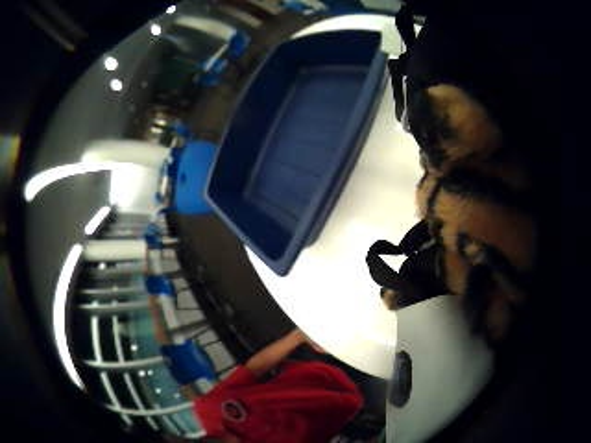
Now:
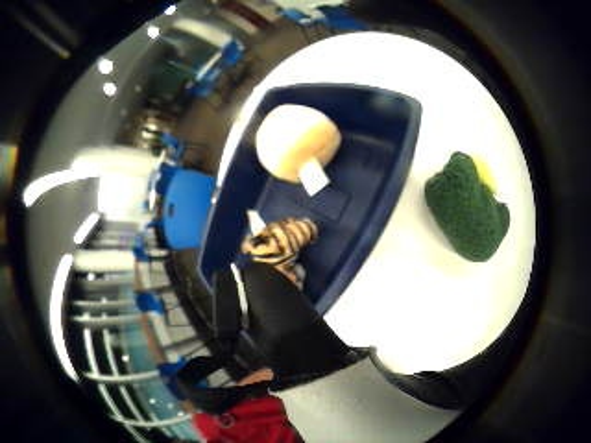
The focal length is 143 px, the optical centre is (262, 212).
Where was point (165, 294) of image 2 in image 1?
[175, 278]
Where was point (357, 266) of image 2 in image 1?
[366, 106]
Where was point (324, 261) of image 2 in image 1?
hidden
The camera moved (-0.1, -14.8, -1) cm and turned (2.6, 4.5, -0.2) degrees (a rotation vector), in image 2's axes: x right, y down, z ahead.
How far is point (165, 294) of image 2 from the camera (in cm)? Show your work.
In image 1: (175, 278)
Lens distortion: too large to triangulate
Estimated depth: about 180.6 cm
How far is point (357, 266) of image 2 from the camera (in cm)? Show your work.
In image 1: (366, 106)
Lens distortion: too large to triangulate
Estimated depth: about 11.6 cm
